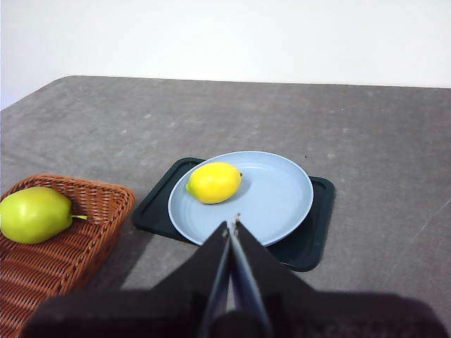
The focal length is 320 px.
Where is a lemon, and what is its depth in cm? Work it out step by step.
Location: (215, 181)
Endpoints: (187, 182), (239, 182)
Span in pixels = 239 − 187 = 52 px
True span ≈ 7.3 cm
Distance = focal length × true span ÷ span in pixels = 320 × 7.3 ÷ 52 = 44.9 cm
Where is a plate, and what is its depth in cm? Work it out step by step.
Location: (273, 198)
Endpoints: (169, 197), (312, 198)
Span in pixels = √((312 − 169)² + (198 − 197)²) = 143 px
True span ≈ 19.7 cm
Distance = focal length × true span ÷ span in pixels = 320 × 19.7 ÷ 143 = 44.1 cm
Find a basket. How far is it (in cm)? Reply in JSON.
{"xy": [53, 267], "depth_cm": 40.0}
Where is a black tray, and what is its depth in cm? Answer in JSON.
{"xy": [299, 250], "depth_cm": 38.5}
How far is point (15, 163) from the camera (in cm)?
62.7
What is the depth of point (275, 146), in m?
0.57
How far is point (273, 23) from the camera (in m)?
0.71
